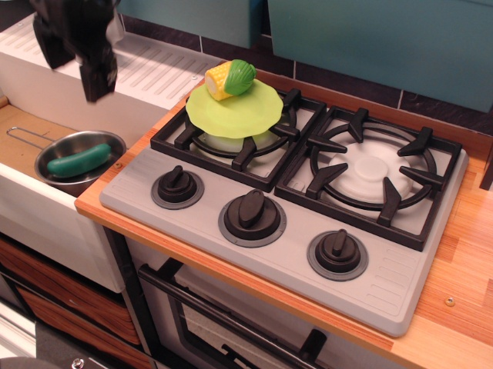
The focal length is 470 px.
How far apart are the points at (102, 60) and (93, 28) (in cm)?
3.4
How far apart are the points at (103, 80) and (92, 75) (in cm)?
1.1
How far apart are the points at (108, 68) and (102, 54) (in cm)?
1.2
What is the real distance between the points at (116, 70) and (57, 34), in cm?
5.4
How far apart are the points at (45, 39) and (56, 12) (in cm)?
6.3
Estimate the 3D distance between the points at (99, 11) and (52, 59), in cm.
8.7
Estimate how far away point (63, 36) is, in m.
0.38
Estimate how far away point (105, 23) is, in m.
0.40
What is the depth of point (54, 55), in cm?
43.5
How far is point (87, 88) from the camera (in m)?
0.41
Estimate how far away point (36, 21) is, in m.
0.41
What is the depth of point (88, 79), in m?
0.40
